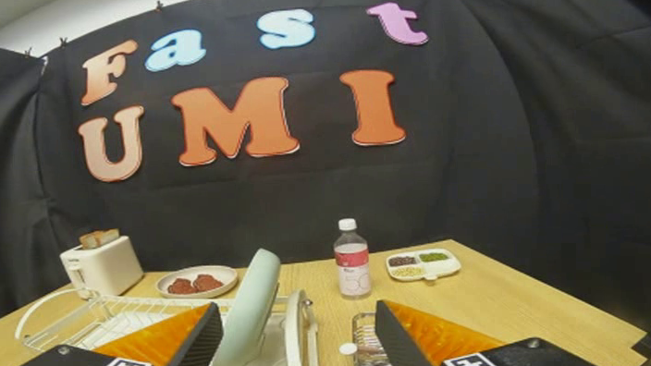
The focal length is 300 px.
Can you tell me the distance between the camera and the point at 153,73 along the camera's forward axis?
28.55 inches

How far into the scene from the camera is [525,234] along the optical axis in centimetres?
79.5

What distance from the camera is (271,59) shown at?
744 millimetres

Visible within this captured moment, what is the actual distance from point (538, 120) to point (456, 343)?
0.942 meters

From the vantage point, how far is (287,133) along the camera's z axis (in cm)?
75.1

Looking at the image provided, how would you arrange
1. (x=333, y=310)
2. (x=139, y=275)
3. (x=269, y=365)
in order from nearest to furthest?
(x=269, y=365) → (x=333, y=310) → (x=139, y=275)

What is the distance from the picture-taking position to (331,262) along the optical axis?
0.719 m

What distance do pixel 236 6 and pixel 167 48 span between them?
0.249 meters

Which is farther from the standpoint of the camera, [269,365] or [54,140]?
[54,140]

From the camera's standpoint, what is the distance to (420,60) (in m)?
0.774

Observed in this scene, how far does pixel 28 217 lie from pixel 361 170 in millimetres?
1092

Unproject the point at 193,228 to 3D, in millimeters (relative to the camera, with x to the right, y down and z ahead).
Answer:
(-349, 138, 744)

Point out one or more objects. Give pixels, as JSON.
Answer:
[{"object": "upright plate", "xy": [247, 311]}]

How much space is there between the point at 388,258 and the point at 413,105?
458 mm

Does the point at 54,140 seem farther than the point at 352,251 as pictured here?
Yes

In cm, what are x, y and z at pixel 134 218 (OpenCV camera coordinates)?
(-53.9, 10.9, 73.2)

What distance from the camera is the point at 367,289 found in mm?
498

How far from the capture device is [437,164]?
783mm
